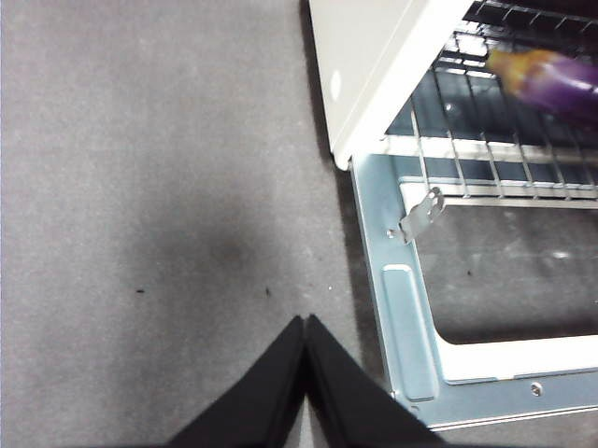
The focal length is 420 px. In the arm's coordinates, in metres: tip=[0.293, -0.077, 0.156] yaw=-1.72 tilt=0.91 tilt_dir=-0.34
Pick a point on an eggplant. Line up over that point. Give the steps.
Eggplant: pixel (551, 81)
Where the gripper would land: (252, 398)
Error right in the image ≈ 0.188 m
Error up in the image ≈ 0.201 m
Image right, in the arm's axes = (cos(yaw), sin(yaw)) = (cos(-1.72), sin(-1.72)) = (-0.149, -0.989)
Image up, in the arm's axes = (-sin(yaw), cos(yaw)) = (0.989, -0.149)
Move = error right · image right + error up · image up = 0.188 · (-0.149, -0.989) + 0.201 · (0.989, -0.149) = (0.171, -0.216) m
Goal = tip + move = (0.293, -0.077) + (0.171, -0.216) = (0.464, -0.293) m
Length of the move = √(0.171² + (-0.216)²) = 0.275 m
Already lined up (within 0.02 m)? 0.275 ≥ 0.02, so no
